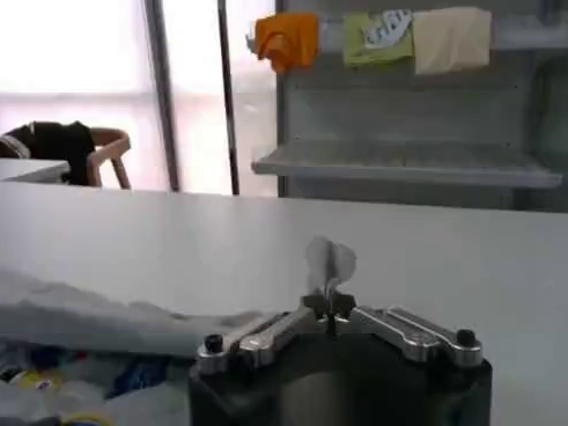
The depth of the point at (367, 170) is 1.10m.
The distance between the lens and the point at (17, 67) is 2.17m.
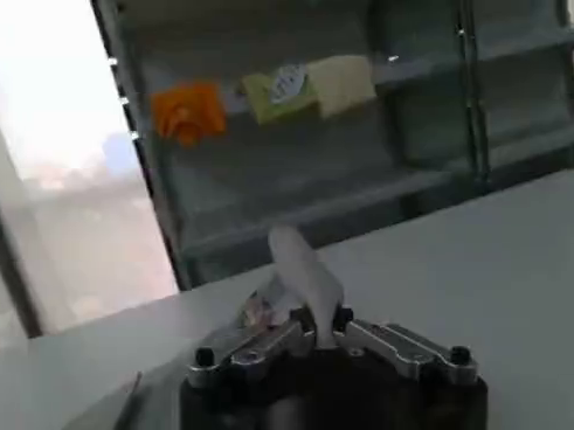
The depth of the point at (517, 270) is 0.44m.
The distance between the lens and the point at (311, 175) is 1.54m.
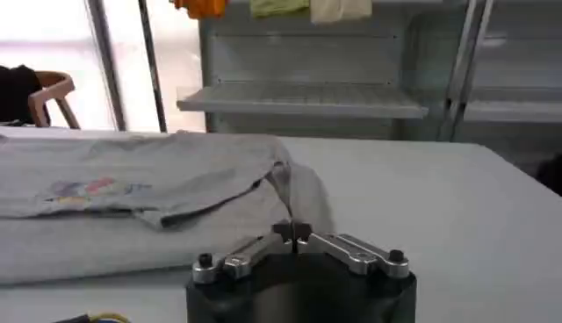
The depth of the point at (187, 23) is 1.50m.
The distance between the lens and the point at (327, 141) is 0.50m.
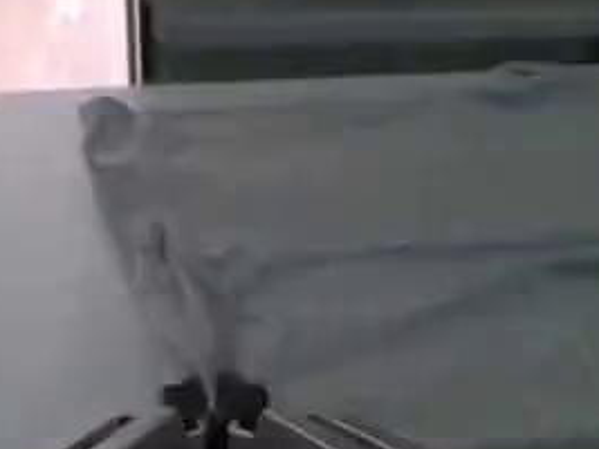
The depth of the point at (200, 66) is 1.38m.
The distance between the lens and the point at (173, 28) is 1.02m.
